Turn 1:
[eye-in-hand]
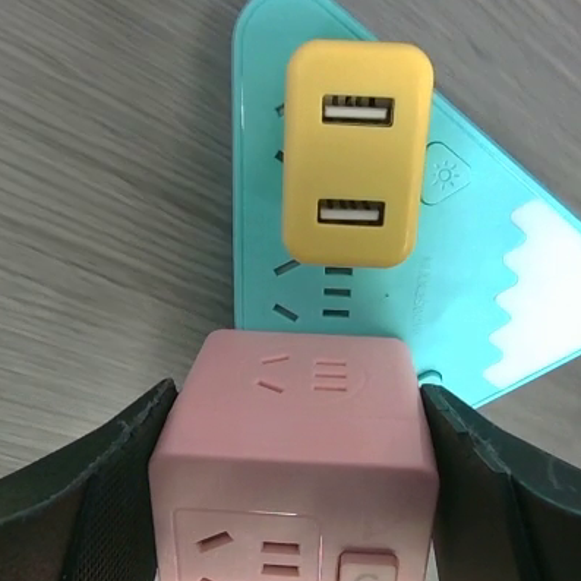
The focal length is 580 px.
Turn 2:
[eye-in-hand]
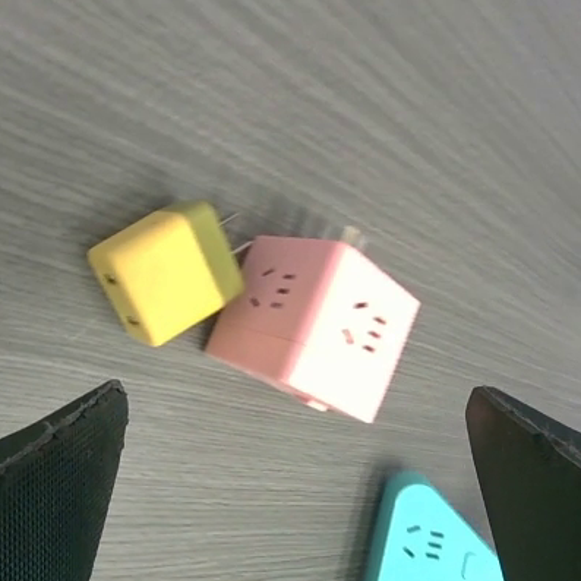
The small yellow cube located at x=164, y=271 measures 1.9 inches across.
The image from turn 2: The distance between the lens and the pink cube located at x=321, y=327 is 8.5 inches.
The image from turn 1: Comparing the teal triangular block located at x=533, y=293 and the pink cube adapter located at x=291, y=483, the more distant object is the teal triangular block.
